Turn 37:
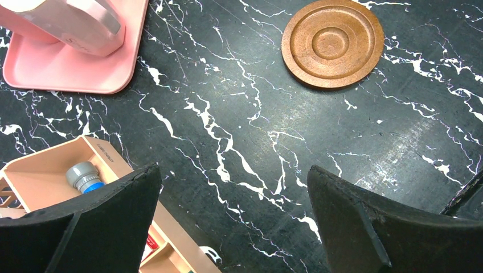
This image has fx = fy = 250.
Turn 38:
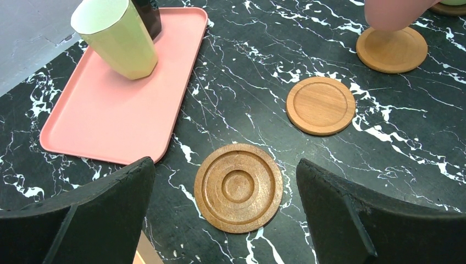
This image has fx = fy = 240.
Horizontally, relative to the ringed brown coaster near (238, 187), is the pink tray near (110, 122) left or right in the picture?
left
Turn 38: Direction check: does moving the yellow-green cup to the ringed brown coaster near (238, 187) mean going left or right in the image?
right
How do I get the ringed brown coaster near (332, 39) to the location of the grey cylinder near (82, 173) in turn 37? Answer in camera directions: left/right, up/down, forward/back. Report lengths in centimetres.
left 29.2 cm; down 15.5 cm; forward 1.1 cm
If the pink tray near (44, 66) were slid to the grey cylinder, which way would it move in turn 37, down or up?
down
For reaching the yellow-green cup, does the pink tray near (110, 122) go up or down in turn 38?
up
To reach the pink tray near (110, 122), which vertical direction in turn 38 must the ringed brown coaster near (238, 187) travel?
up
